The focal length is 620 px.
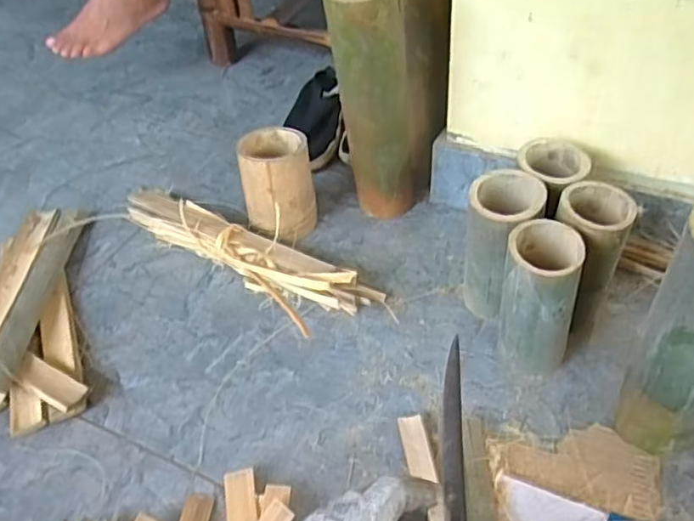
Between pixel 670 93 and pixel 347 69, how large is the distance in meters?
0.362

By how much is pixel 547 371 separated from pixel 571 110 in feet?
1.018

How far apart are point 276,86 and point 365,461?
0.796 metres

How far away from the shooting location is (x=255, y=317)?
786mm

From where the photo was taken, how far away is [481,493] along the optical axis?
1.917 feet

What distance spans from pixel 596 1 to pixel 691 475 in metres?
0.490

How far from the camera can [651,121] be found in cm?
70.5

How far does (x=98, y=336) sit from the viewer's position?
0.779 metres

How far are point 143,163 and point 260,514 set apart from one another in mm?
659

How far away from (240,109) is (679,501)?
91.2 cm

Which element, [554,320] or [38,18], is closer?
[554,320]

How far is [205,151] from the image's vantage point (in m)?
1.053

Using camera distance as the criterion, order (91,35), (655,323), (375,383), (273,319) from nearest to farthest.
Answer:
(655,323)
(375,383)
(273,319)
(91,35)

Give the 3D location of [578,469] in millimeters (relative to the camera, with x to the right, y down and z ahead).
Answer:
(228, 205, 612)

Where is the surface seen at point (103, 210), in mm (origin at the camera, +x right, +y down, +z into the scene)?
(-370, -76, 955)

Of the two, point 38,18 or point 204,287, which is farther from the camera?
point 38,18

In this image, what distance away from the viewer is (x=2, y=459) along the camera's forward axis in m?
0.673

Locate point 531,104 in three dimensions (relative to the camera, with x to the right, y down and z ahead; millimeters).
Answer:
(228, -193, 760)

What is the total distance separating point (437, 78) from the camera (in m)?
0.826

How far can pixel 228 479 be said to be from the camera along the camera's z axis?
2.023 ft

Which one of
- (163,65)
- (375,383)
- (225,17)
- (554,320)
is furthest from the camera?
(163,65)

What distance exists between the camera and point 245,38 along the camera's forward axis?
132.1 cm

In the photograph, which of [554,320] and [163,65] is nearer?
[554,320]
